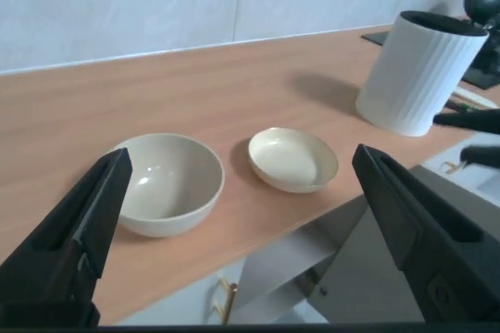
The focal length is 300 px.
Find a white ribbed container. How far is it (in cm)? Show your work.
Pixel: (416, 75)
Edges: (381, 53), (454, 89)
Span in the image = sqrt((454 - 381)^2 + (89 - 53)^2) = 81 px
True span ≈ 13.0 cm
Depth = focal length * true span / span in the image = 300 * 13.0 / 81 = 48.1 cm
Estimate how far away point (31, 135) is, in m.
0.454
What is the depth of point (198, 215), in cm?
30.3
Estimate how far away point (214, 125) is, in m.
0.523
